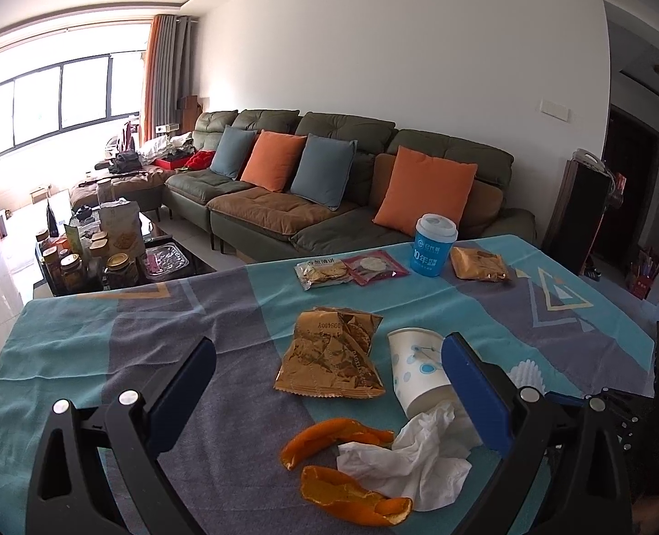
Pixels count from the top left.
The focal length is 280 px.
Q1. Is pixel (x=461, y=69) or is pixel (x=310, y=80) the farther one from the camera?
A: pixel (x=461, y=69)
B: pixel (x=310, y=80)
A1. B

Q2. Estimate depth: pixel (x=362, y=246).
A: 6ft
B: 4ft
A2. B

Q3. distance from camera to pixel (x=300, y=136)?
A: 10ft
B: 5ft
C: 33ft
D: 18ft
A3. B

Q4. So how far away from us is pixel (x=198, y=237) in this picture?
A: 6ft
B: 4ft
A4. A

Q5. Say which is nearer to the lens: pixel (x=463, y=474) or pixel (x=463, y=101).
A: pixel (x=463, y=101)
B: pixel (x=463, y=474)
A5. B

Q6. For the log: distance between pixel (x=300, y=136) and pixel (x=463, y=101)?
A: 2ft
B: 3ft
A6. B

